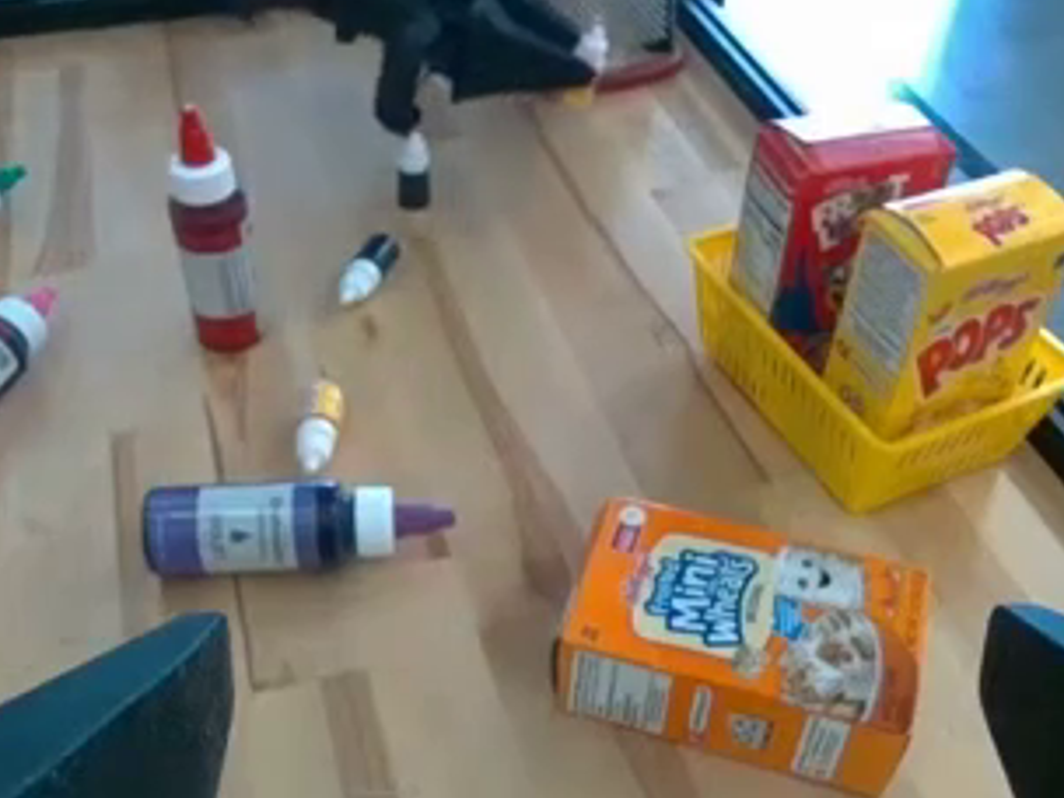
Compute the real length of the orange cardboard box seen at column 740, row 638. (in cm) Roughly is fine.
12cm
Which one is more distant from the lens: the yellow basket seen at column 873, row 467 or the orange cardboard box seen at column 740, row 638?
the yellow basket
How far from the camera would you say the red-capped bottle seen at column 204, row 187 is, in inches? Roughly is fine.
19in
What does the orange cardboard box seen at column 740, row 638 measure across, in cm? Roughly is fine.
8cm
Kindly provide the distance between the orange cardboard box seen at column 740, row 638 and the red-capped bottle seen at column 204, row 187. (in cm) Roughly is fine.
29cm
